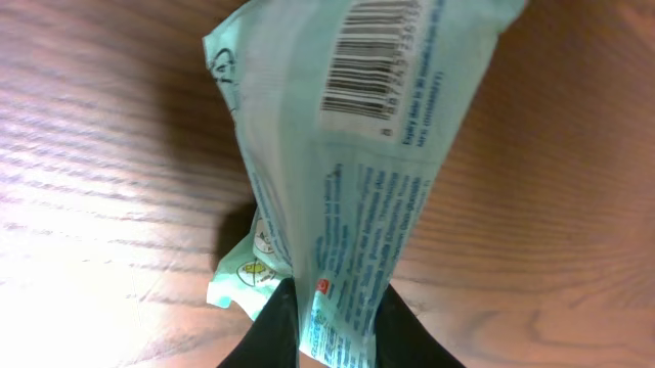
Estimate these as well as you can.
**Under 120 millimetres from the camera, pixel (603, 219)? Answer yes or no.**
no

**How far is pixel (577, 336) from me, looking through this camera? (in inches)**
~12.1 inches

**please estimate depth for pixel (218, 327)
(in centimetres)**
~13.3 centimetres

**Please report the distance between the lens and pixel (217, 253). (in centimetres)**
~12.1 centimetres

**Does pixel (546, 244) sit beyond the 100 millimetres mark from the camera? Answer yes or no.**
yes

